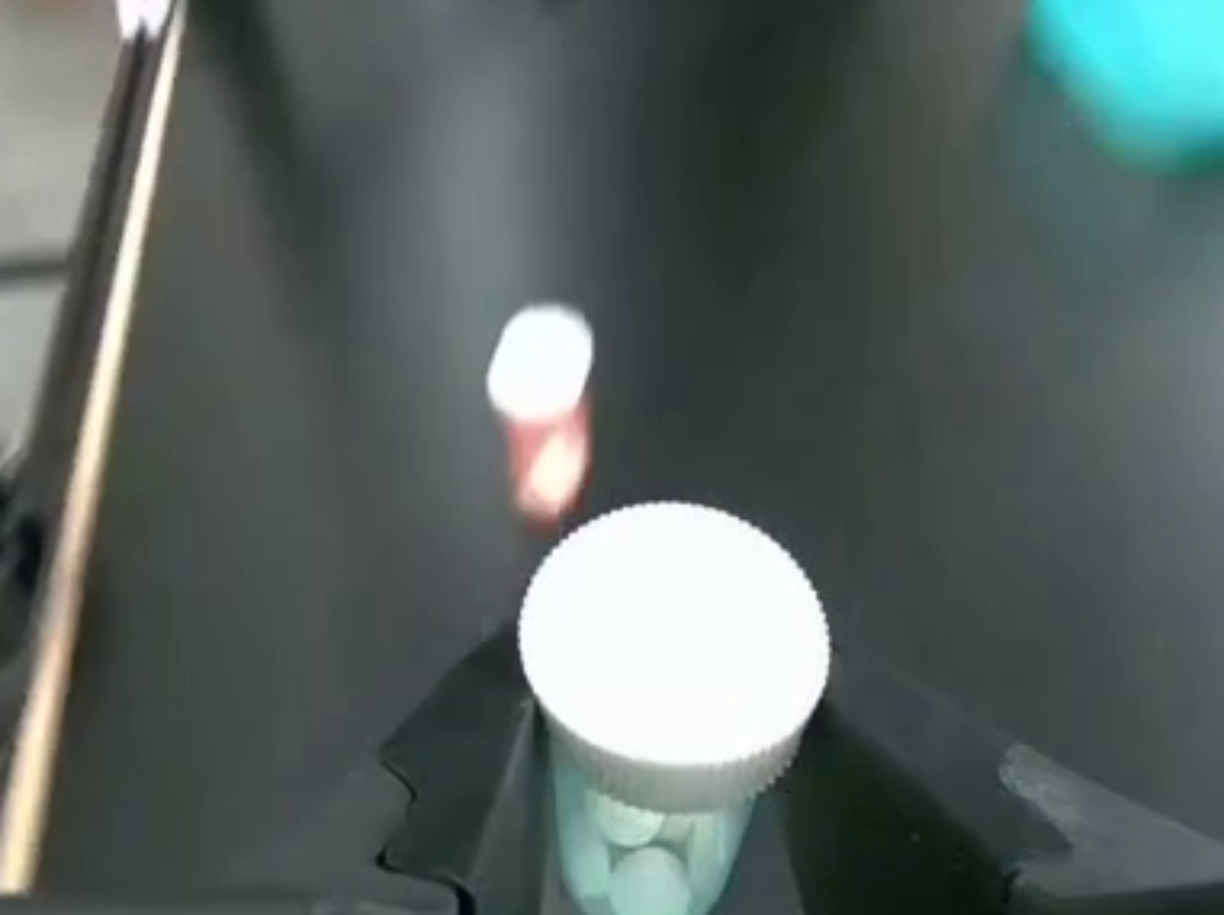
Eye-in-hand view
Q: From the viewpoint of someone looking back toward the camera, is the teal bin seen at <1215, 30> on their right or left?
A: left
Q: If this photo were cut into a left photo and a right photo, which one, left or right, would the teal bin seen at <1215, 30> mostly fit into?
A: right
